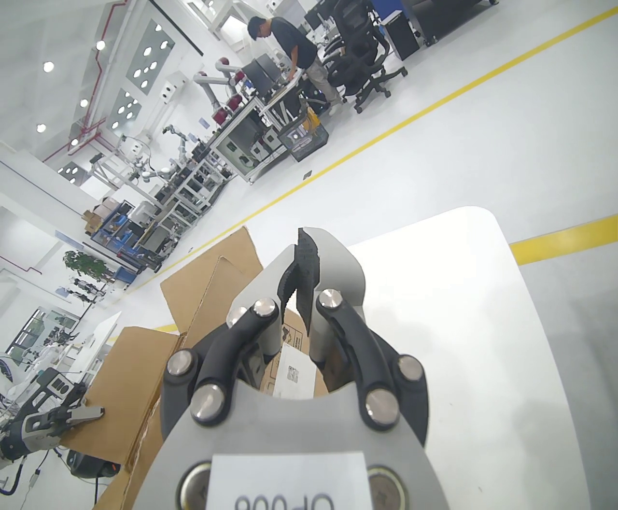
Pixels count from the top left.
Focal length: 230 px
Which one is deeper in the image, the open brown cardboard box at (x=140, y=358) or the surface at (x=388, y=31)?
The surface at (x=388, y=31).
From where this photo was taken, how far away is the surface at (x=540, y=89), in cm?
Roughly 115.7 centimeters.
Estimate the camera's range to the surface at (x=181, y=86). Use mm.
Roughly 4683 millimeters.
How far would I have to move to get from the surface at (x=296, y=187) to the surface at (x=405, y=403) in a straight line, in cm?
Roughly 258.6 centimeters.
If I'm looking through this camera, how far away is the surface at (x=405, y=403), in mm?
Roughly 60 millimeters.
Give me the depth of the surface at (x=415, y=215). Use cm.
Roughly 127.7 centimeters.
